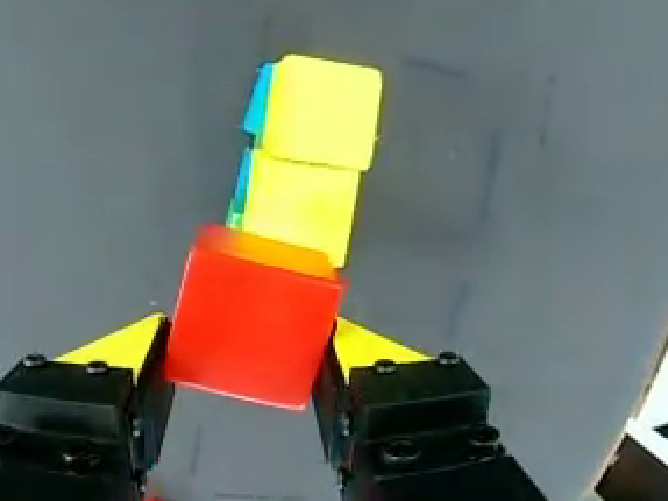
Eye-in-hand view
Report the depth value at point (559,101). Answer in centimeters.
25.1 cm
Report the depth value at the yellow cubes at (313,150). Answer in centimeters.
13.8 cm
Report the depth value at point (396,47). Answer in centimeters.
22.2 cm
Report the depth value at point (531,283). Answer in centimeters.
27.8 cm
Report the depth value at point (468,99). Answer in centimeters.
23.8 cm
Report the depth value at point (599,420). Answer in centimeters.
33.6 cm
